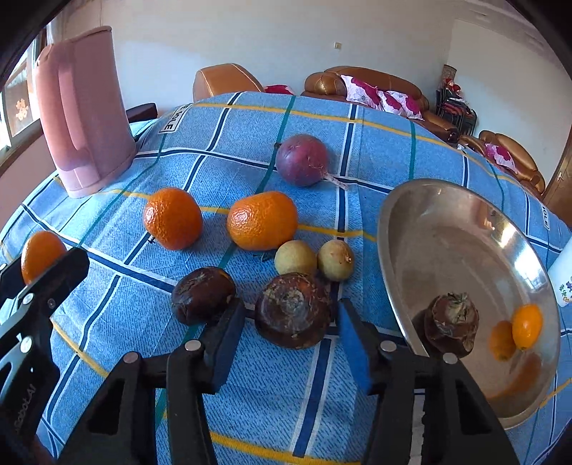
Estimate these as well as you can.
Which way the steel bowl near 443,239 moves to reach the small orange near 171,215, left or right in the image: left.
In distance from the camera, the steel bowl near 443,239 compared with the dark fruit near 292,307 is farther.
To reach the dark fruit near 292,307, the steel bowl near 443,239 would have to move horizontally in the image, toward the left.
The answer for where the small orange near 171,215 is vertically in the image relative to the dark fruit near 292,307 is up.
